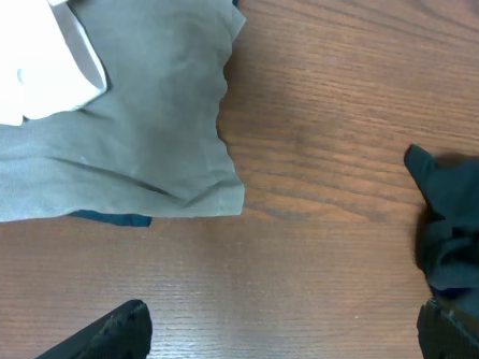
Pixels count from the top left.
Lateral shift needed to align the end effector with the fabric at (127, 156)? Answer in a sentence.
Measured left/right from the fingertips, the fabric at (127, 156) sits 3.7 in to the left.
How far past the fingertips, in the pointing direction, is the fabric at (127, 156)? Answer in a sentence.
The approach-axis offset between the TCP and the fabric at (127, 156) is 4.9 in.
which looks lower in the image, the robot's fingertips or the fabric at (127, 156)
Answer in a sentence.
The robot's fingertips are lower in the image.
